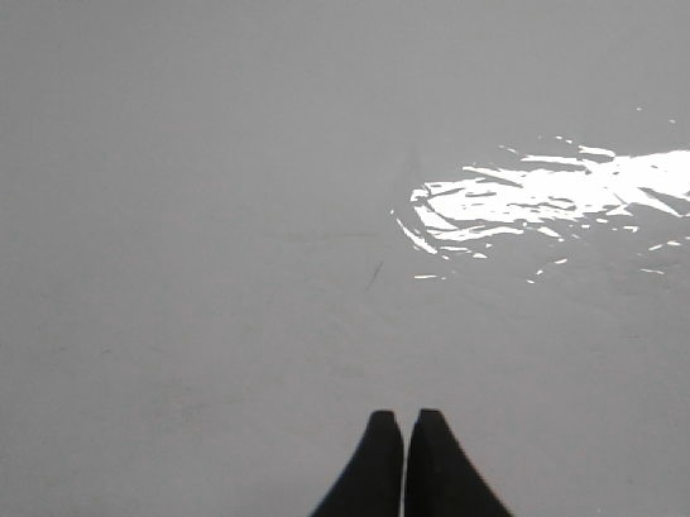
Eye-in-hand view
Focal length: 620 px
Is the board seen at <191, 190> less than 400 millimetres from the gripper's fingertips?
Yes.
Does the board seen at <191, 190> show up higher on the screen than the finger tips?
Yes.
